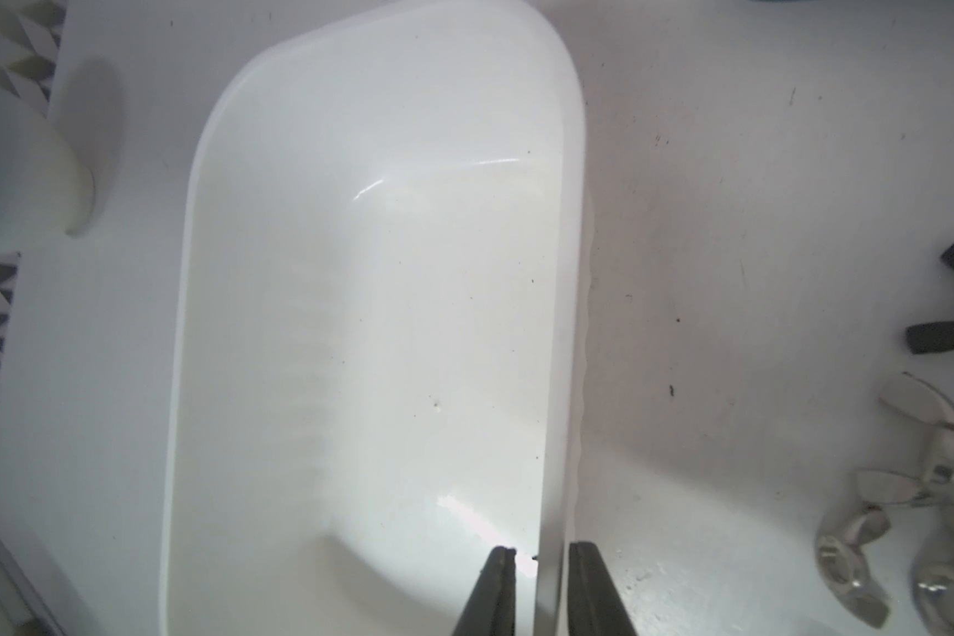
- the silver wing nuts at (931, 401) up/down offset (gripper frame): 0.9 inches up.
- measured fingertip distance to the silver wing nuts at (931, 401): 5.0 inches.
